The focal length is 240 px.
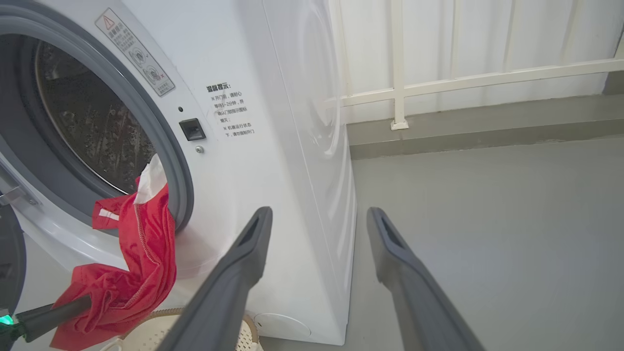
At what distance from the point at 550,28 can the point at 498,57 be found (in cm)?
15.7

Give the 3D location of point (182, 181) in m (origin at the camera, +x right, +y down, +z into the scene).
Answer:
(-0.147, 0.006, 0.270)

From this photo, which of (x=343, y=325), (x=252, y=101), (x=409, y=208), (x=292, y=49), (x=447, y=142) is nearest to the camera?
(x=252, y=101)

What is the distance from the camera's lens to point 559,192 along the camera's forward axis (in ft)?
2.00

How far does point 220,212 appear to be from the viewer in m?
0.29

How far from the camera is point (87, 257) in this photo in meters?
0.41

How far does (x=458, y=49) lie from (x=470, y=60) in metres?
0.06

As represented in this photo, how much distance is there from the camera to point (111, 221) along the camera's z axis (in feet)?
1.16

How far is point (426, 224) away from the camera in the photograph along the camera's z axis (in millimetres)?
621

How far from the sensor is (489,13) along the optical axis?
0.70m

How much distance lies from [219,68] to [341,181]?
0.33 m

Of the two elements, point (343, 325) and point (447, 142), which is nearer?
point (343, 325)

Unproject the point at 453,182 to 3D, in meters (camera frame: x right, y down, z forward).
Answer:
(0.439, 0.022, 0.737)

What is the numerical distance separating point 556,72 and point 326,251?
100.0cm

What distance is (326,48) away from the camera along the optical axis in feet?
1.36

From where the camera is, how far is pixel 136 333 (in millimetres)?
405

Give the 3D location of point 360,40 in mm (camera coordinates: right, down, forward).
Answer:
(156, -433, 757)

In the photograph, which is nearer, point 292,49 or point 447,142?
point 292,49

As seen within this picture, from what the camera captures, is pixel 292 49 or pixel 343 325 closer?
pixel 292 49

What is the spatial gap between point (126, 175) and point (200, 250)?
0.832 ft

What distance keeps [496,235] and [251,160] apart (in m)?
0.60

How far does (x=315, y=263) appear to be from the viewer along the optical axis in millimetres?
280

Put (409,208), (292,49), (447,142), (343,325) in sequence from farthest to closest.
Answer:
(447,142)
(409,208)
(343,325)
(292,49)
